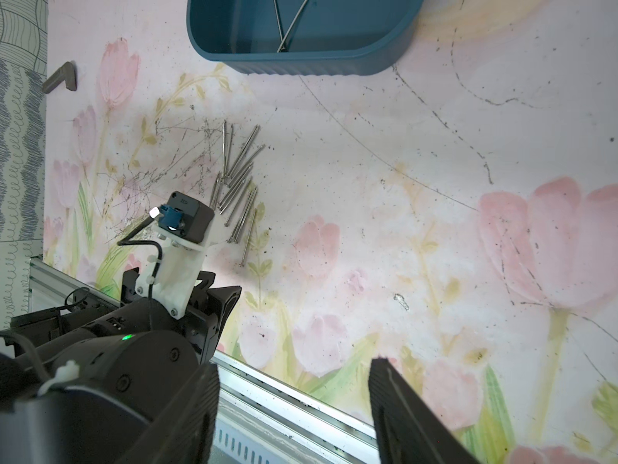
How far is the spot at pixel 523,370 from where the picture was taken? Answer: 240 mm
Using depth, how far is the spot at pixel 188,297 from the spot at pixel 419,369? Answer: 233 mm
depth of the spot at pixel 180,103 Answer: 371 mm
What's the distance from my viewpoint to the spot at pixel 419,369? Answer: 271 mm
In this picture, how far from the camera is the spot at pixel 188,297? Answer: 219 mm
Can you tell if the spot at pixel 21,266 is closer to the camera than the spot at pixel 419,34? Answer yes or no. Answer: No
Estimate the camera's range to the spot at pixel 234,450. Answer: 361 mm
